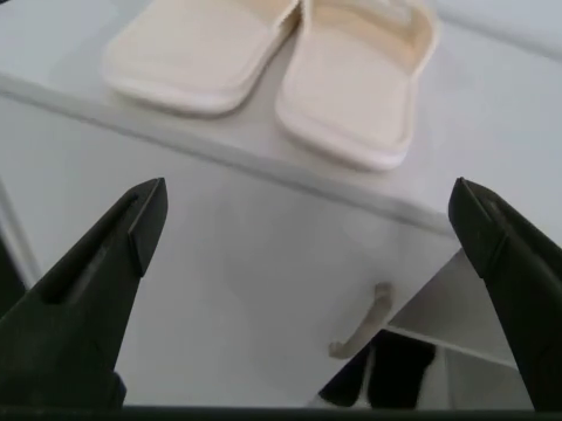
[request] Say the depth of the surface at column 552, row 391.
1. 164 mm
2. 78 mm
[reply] 2. 78 mm
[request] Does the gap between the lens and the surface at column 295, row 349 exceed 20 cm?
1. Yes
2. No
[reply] 1. Yes
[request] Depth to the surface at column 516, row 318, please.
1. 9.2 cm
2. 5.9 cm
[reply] 1. 9.2 cm
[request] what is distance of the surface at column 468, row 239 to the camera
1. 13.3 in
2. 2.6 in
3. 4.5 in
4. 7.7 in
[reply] 3. 4.5 in
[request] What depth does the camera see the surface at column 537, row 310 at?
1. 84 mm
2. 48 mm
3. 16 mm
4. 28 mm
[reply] 1. 84 mm
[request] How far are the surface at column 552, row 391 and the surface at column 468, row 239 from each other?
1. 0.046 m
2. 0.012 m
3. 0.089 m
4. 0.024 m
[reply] 1. 0.046 m
